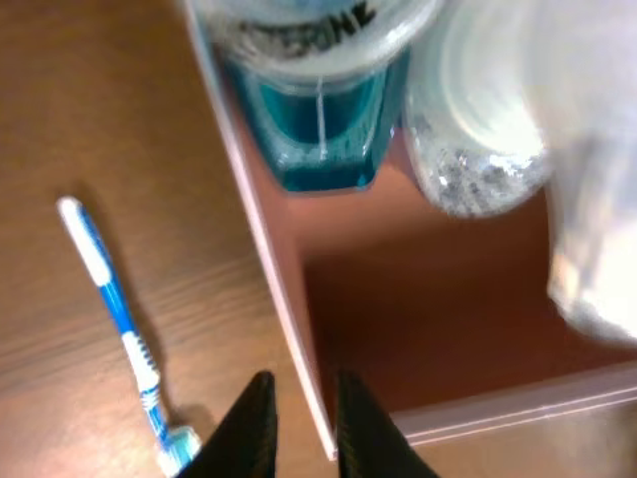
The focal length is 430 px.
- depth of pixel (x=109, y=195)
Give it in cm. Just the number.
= 22.6
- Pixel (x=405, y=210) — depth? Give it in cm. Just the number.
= 22.8
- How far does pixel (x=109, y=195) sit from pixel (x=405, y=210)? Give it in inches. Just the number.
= 6.2
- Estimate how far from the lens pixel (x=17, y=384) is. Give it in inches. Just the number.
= 10.3
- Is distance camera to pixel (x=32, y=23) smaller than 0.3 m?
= yes
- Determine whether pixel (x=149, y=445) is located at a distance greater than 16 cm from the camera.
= yes
